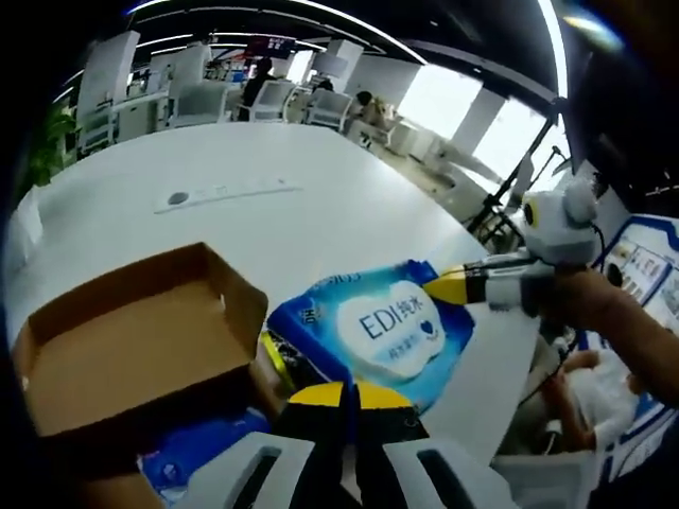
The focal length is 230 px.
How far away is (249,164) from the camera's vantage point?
43.3 centimetres

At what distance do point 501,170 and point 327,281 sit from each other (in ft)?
14.215

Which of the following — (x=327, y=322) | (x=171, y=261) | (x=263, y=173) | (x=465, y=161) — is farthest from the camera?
(x=465, y=161)

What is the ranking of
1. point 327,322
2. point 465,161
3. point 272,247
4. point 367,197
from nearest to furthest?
point 327,322 → point 272,247 → point 367,197 → point 465,161

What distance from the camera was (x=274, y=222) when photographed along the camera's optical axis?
13.06 inches

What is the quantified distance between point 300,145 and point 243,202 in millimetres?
400

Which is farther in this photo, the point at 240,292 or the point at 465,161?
the point at 465,161

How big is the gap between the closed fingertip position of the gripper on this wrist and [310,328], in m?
0.032

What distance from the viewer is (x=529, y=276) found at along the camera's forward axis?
14.5cm

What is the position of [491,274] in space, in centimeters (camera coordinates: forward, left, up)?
(17.2, -12.5, 0.4)

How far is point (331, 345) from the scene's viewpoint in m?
0.118

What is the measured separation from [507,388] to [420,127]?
4.851m

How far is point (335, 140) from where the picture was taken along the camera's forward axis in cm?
77.4

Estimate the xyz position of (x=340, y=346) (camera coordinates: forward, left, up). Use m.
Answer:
(0.122, 0.006, -0.038)

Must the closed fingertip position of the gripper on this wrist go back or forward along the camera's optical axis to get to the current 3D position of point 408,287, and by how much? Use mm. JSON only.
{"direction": "forward", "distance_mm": 73}

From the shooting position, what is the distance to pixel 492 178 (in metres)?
3.113

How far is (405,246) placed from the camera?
1.369 feet

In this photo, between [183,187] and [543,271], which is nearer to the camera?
[543,271]

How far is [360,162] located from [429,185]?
9.957ft

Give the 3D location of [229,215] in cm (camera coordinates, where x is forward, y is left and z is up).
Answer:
(30.7, 19.2, 9.9)

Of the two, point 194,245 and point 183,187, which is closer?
point 194,245

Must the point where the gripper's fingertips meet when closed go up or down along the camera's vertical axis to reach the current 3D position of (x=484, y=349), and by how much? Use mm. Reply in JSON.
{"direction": "down", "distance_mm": 68}

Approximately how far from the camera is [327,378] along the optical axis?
11.2cm

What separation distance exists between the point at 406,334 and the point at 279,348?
121 mm

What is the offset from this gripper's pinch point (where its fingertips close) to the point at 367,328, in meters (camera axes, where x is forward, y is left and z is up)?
(0.016, -0.013, 0.019)

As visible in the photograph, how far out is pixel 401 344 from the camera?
0.480ft

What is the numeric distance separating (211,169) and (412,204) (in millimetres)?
513
